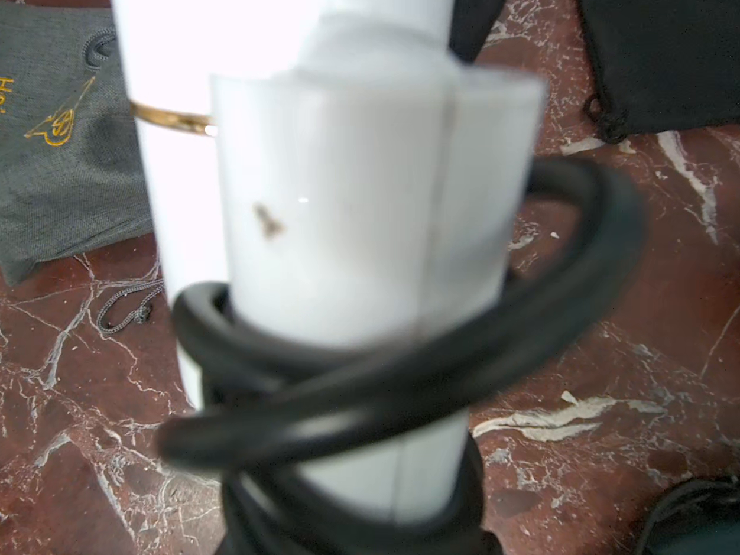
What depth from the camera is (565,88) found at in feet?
1.001

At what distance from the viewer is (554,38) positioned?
31.3cm

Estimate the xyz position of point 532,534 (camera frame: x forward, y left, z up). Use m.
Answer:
(0.251, -0.098, -0.145)

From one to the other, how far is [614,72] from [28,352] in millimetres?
482

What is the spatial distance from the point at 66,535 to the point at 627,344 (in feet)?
1.310

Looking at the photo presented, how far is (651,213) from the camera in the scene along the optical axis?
0.931ft

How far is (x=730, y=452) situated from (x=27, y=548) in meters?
0.464

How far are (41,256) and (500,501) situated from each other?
1.169 ft

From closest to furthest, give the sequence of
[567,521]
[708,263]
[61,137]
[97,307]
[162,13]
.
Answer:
[162,13] < [61,137] < [567,521] < [708,263] < [97,307]

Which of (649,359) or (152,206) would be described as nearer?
(152,206)

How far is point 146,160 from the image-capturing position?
7.4cm

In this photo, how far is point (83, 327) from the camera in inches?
11.72

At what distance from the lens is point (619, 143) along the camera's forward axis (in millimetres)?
294

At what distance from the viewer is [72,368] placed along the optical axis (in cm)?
29.2

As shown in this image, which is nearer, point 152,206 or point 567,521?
point 152,206

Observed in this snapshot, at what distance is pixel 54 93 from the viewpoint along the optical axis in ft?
0.898

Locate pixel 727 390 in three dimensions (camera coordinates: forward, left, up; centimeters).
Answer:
(26.0, -21.8, -6.4)

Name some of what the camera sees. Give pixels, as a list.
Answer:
- black cord (401, 373)
